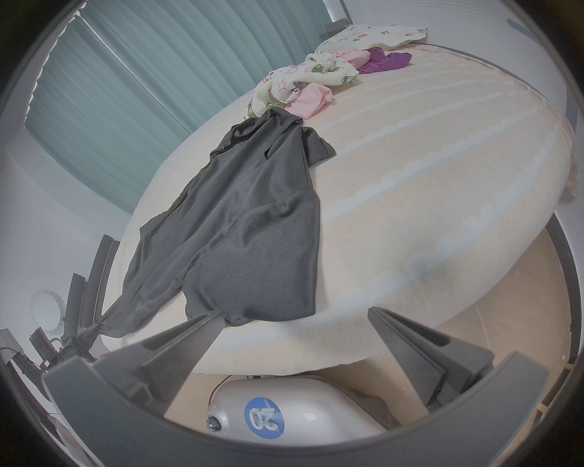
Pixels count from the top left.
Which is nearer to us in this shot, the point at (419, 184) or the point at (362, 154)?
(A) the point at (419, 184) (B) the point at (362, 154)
A
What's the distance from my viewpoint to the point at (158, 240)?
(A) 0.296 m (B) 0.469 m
A
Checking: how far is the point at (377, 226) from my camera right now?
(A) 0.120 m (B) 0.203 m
A
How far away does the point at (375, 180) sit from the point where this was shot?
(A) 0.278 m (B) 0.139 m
B
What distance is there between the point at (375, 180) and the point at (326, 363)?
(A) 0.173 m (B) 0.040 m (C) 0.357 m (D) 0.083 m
A
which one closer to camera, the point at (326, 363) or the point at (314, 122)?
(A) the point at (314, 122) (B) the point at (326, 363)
B
